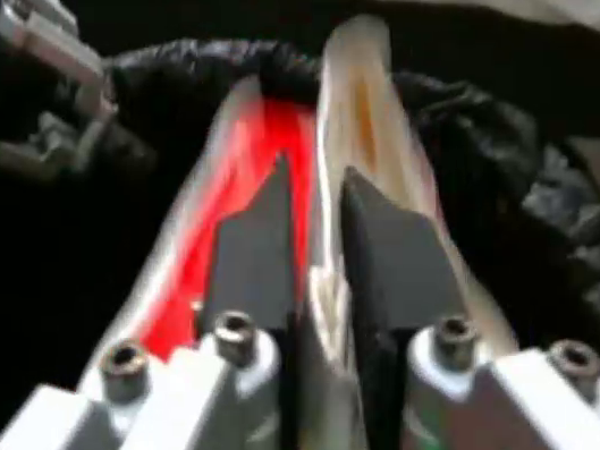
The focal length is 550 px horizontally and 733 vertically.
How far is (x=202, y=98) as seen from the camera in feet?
0.727

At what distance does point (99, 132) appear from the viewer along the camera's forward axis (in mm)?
222

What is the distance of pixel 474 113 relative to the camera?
19.4 centimetres

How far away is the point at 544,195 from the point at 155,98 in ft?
0.480

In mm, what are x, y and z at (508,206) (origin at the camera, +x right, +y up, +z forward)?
(65, 4, 177)

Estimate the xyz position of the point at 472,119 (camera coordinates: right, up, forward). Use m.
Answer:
(0.059, 0.027, 0.193)

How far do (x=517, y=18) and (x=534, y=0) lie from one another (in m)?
0.037

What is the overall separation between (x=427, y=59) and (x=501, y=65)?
0.406 feet

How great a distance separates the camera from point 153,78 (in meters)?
0.221

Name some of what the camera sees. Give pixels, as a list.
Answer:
- carton [360, 95]

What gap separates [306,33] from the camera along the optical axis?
2.441ft

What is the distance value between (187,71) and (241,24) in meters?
0.517

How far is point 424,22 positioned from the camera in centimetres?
78.0

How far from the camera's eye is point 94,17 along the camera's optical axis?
2.177 ft

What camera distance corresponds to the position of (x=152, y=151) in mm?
230
